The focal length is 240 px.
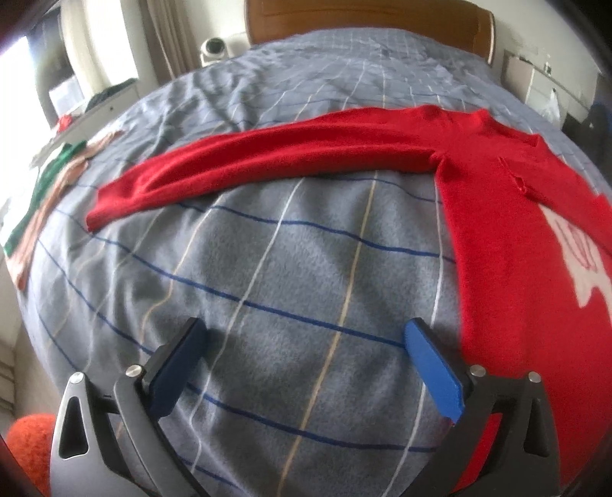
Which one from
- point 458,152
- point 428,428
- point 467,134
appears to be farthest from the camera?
point 467,134

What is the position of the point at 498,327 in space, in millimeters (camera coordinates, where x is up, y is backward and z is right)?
(-37, -86, 100)

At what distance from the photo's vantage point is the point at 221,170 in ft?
0.52

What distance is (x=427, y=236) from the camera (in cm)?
12.5

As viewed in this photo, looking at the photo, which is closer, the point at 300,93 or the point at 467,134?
the point at 467,134

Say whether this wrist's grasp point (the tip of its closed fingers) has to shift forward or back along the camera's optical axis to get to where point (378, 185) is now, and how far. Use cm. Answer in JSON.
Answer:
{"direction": "forward", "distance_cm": 2.2}

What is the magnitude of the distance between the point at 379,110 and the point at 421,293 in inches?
8.39

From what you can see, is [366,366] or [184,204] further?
[184,204]

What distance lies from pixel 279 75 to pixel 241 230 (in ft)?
1.54

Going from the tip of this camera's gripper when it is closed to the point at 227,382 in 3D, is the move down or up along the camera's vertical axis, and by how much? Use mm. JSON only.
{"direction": "down", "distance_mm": 21}

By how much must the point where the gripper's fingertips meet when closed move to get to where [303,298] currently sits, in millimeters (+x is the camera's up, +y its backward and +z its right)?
(14, 20, 0)

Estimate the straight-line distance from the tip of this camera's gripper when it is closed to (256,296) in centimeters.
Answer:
3.2

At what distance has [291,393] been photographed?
0.284ft

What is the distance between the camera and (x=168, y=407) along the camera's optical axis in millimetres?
62

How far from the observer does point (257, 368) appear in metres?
0.09

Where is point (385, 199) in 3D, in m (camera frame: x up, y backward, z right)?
(0.036, -0.145, 0.053)

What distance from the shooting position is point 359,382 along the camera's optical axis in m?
0.09

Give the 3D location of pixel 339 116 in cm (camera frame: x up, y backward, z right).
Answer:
(14.0, -20.9, 3.6)

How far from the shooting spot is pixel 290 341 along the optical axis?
0.10m

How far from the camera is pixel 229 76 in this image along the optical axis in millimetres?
453

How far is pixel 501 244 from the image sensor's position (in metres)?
0.11

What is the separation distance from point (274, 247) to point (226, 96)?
356 millimetres

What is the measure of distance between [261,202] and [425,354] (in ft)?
0.41

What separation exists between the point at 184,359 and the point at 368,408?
78 millimetres

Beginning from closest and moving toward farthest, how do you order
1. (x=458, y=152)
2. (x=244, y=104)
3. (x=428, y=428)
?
(x=428, y=428)
(x=458, y=152)
(x=244, y=104)

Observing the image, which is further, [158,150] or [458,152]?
[158,150]

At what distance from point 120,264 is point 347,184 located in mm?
167
